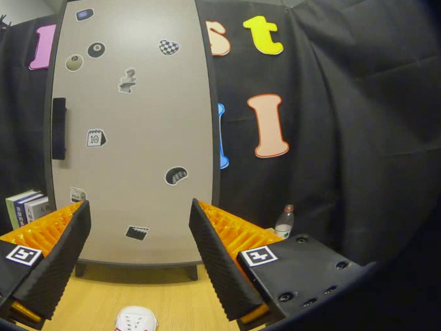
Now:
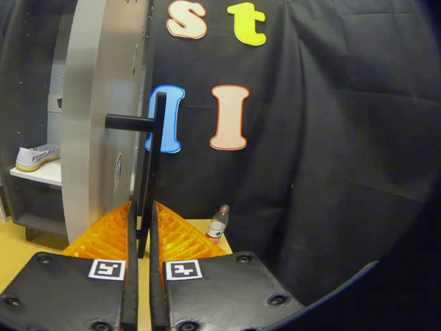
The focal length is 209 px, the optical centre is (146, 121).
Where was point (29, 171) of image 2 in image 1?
hidden
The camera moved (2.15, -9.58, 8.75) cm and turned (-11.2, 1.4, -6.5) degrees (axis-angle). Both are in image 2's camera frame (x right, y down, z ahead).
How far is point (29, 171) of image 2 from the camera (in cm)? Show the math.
Same point in image 1: hidden, so can't triangulate
Depth ≈ 48.6 cm
